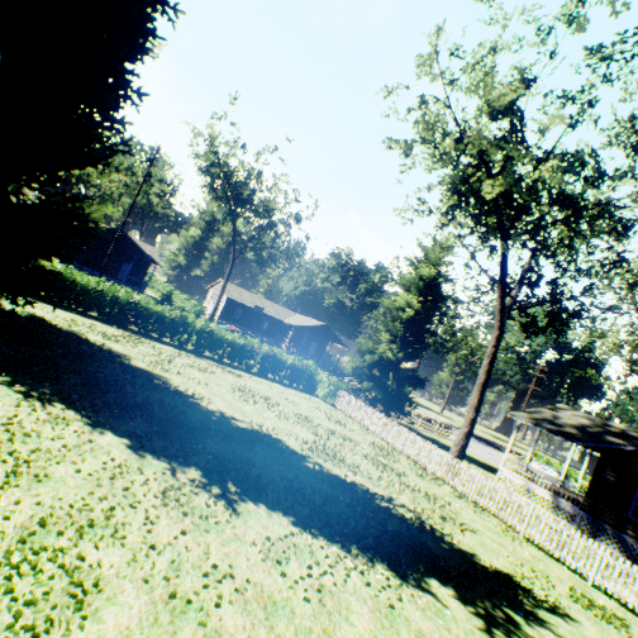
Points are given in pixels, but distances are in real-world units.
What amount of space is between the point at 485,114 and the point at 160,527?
21.2 meters

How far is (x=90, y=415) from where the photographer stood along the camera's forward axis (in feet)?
32.1

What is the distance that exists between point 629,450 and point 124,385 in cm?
2556

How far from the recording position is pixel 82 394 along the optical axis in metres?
10.9

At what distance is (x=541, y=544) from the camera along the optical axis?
16.1 meters

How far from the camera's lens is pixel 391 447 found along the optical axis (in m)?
23.4

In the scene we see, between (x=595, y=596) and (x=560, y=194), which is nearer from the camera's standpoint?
(x=595, y=596)

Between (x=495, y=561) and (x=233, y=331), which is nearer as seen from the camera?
(x=495, y=561)

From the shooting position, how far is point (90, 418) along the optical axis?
31.8 ft

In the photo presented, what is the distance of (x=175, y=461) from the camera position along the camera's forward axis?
960cm

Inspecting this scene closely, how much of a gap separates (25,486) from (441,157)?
73.5 feet

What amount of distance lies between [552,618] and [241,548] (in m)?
8.47

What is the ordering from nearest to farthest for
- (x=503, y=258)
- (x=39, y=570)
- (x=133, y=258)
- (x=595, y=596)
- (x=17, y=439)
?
(x=39, y=570)
(x=17, y=439)
(x=595, y=596)
(x=503, y=258)
(x=133, y=258)

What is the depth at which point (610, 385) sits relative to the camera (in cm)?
4315

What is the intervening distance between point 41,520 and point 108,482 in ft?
5.97

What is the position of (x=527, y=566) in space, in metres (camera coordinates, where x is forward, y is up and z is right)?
(13.61, -7.93, 6.63)

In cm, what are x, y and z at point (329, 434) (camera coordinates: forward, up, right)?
(1983, -560, 46)

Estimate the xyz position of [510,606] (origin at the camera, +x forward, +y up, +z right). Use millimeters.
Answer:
(10103, -6855, 4532)

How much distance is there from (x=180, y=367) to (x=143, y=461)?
446 inches

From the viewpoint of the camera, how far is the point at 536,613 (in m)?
10.4

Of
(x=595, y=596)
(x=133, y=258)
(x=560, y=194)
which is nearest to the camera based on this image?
(x=595, y=596)

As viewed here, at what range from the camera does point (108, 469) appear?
26.1 feet

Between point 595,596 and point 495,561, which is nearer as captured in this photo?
point 495,561
